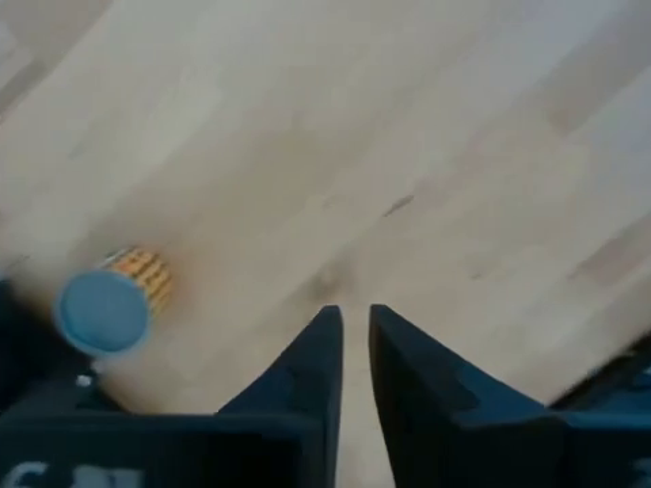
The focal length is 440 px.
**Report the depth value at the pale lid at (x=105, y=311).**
I'd say 291 mm.

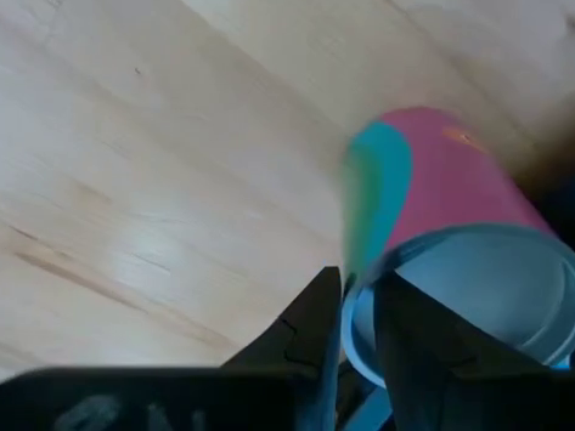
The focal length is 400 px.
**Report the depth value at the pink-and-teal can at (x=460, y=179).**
I'd say 100 mm.

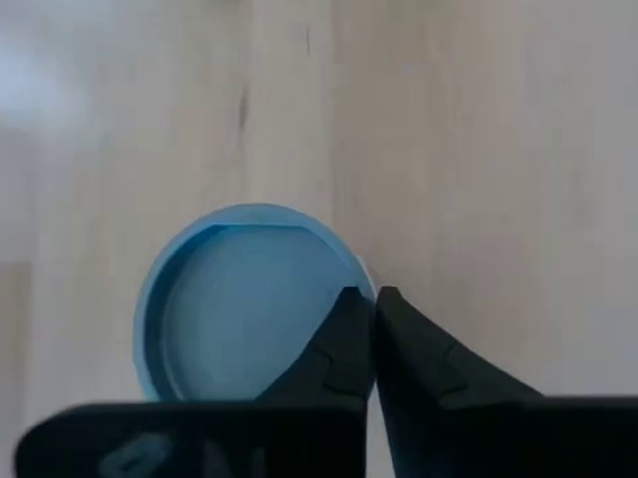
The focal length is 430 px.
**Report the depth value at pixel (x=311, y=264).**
I'd say 113 mm.

